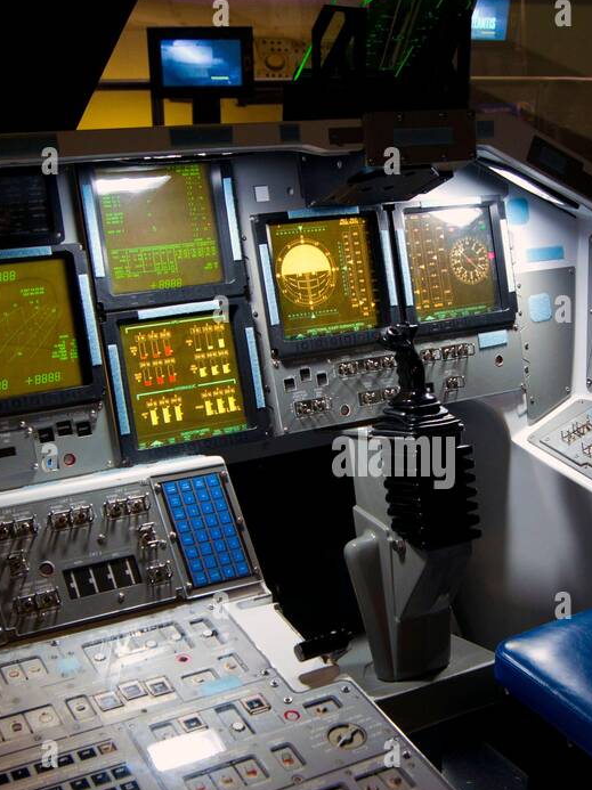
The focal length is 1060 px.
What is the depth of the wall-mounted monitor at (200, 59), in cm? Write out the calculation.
Endpoints: (148, 63), (253, 63)
Actual size ≈ 23.7 cm
Size in the image = 253 - 148 = 105 px
Depth = focal length · actual size / size in the image = 1060 · 23.7 / 105 = 239.3 cm
